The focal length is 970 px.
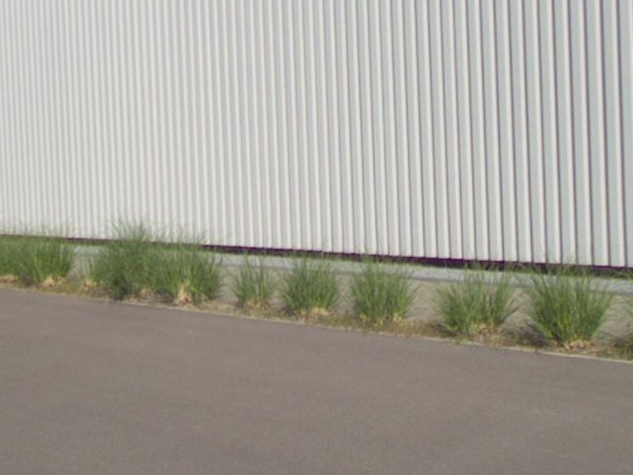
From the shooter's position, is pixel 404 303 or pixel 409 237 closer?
pixel 404 303

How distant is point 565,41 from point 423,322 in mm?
2980

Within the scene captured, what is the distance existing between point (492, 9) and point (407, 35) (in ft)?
3.27

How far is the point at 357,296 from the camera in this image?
7780mm

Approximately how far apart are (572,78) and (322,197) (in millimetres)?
3105

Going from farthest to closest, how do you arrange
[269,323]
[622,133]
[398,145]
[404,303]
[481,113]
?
1. [398,145]
2. [481,113]
3. [622,133]
4. [269,323]
5. [404,303]

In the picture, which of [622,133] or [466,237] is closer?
[622,133]

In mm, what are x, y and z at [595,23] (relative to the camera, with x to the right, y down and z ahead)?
(2475, -1855, 8699)

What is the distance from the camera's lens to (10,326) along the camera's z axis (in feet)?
27.7

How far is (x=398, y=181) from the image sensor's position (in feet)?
33.4

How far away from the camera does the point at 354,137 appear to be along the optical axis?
1047 cm

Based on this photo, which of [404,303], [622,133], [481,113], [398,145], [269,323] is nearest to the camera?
[404,303]

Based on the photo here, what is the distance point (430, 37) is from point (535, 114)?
54.3 inches

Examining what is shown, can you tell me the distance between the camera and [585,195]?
8907 millimetres

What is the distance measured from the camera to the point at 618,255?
28.9ft

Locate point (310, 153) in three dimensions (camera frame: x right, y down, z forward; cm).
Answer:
(-7, -92, 1086)

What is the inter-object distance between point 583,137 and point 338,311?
9.15 ft

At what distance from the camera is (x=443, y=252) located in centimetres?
991

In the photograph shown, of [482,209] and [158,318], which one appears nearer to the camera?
[158,318]

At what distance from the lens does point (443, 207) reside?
9.87 meters

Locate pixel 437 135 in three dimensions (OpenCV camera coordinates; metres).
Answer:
(1.21, -1.00, 9.84)

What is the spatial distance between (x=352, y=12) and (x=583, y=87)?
2711 mm

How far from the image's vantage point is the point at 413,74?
993cm
